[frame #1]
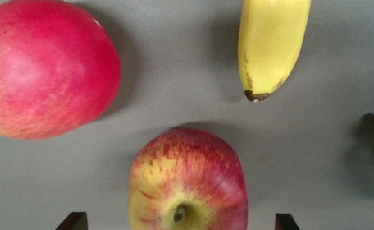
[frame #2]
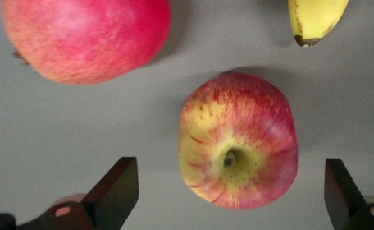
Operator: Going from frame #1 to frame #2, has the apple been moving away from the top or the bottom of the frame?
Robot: The bottom.
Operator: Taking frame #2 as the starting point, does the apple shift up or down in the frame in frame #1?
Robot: Down.
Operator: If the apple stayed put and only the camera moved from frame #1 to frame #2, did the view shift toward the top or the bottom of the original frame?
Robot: The bottom.
